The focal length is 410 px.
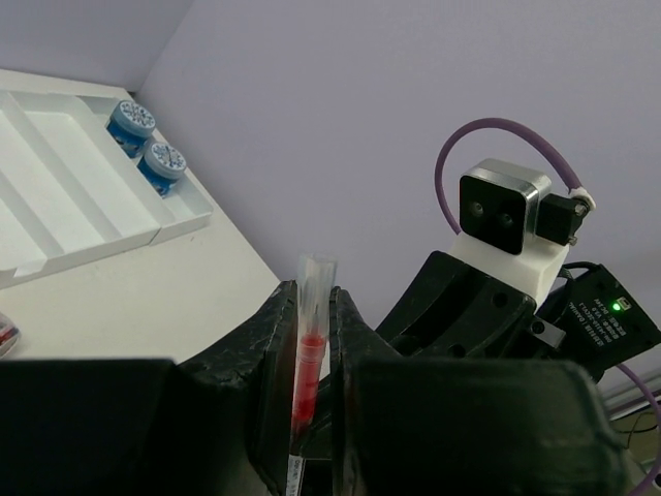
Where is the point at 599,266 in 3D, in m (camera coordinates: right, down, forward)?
(0.167, 0.009, 0.250)

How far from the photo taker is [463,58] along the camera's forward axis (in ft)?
2.025

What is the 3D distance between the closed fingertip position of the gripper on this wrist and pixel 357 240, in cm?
60.6

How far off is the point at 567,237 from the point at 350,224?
553 millimetres

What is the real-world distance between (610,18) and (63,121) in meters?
0.803

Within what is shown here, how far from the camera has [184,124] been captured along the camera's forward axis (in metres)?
0.826

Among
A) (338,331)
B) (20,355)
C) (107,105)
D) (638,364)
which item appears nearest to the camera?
(338,331)

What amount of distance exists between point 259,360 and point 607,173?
666 mm

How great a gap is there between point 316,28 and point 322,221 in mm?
334

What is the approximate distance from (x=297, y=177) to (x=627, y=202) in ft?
1.736

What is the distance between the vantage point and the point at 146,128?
0.654 metres

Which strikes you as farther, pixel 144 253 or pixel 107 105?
pixel 107 105

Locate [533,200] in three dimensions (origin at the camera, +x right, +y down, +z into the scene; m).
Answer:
(0.101, -0.025, 0.201)

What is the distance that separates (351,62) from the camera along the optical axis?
0.679 meters

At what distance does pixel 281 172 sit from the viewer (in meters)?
0.774

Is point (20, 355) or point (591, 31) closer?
point (20, 355)

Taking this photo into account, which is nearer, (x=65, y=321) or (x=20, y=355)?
(x=20, y=355)

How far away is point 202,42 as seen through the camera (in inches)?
30.20

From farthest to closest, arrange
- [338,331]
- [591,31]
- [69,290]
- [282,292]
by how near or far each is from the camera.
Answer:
[591,31] > [69,290] > [282,292] > [338,331]

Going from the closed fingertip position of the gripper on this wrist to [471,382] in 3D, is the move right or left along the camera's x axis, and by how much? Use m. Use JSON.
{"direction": "right", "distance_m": 0.018}

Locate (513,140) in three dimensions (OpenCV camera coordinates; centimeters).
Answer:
(28.1, -17.1, 61.7)

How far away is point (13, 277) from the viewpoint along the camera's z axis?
1.365 ft

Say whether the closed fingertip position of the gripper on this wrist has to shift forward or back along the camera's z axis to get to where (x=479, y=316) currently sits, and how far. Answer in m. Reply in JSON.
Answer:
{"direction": "forward", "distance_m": 0.043}

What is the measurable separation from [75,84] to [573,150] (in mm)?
832

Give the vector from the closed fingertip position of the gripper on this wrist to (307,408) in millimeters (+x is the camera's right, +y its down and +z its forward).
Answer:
(-3, 46, 12)

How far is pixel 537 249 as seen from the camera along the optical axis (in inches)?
8.45

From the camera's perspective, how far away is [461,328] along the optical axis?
19.1 cm
